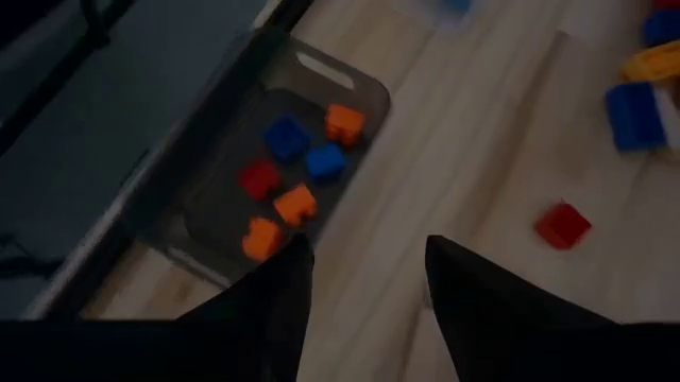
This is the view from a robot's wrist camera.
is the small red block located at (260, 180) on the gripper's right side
no

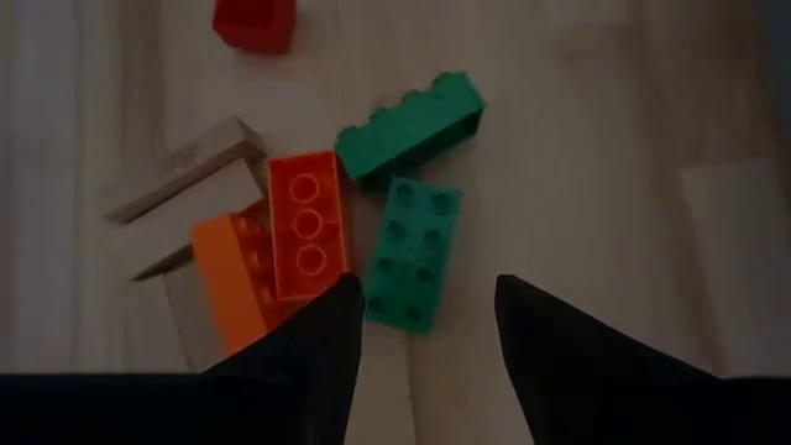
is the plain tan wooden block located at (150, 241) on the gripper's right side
no

